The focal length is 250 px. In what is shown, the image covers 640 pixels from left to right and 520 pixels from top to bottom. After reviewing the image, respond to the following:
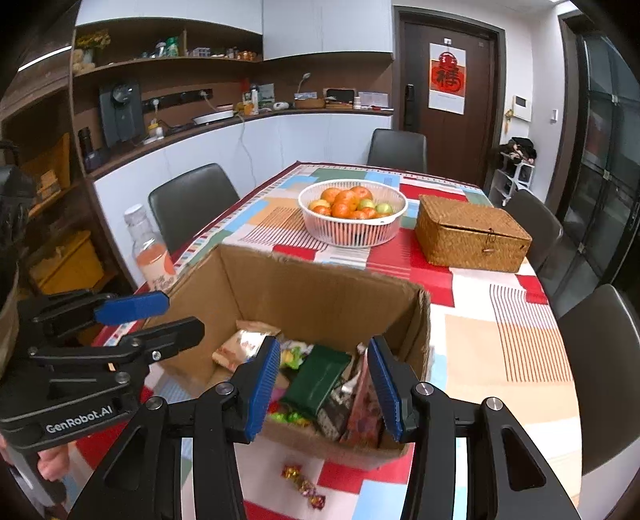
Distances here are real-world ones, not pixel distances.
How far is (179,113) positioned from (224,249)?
64.84 inches

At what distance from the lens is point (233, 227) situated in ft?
1.978

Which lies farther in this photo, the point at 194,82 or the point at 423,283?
the point at 194,82

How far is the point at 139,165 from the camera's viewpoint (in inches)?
29.11

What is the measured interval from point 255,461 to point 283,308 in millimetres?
190

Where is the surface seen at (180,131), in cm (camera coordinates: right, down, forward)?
(-87.4, -87.9, 112.4)

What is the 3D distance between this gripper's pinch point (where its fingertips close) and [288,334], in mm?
208

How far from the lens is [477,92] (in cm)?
141.8

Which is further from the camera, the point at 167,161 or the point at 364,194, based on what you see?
the point at 167,161

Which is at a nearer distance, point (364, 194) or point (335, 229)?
point (335, 229)

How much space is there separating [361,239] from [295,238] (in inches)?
6.10

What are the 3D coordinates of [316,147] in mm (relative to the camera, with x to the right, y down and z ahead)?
(-57, -1030, 1800)

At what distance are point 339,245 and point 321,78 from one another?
1969 millimetres

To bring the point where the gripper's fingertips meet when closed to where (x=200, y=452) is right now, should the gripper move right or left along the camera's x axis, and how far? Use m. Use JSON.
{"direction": "left", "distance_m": 0.032}

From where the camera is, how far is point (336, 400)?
24.7 centimetres

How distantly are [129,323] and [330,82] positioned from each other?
2200 mm

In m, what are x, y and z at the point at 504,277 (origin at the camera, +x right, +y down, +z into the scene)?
(0.398, 0.003, 0.437)

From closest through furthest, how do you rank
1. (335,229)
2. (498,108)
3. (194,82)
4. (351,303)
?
(351,303) < (335,229) < (194,82) < (498,108)

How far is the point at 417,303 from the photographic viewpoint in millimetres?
213

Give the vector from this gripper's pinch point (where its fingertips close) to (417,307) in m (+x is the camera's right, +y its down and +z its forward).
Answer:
(0.084, -0.008, 0.083)

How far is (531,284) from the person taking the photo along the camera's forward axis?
411mm

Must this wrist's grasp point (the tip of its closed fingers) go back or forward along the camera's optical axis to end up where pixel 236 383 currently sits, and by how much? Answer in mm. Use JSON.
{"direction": "back", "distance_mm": 52}

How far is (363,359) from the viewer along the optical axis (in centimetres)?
26.7

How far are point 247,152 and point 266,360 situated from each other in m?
1.677

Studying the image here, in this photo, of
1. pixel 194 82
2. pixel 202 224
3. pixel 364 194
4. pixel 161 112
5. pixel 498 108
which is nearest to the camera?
pixel 364 194

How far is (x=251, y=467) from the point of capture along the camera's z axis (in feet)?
0.674

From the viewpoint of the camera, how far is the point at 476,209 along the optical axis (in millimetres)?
485
